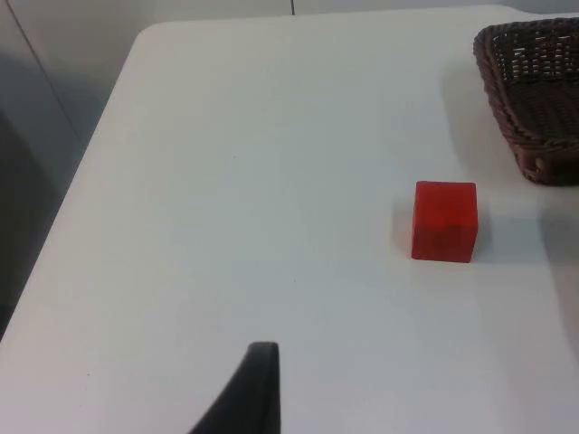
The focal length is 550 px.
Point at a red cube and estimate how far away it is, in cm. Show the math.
Pixel: (445, 223)
Edge pixels: (443, 260), (446, 182)
Size in the image = √((446 - 443)² + (260 - 182)²) = 78 px
True size ≈ 6.6 cm
Depth = focal length · true size / size in the image = 550 · 6.6 / 78 = 46.5 cm
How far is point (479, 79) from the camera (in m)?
0.629
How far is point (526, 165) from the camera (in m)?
0.504
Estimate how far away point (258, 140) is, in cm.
59.9
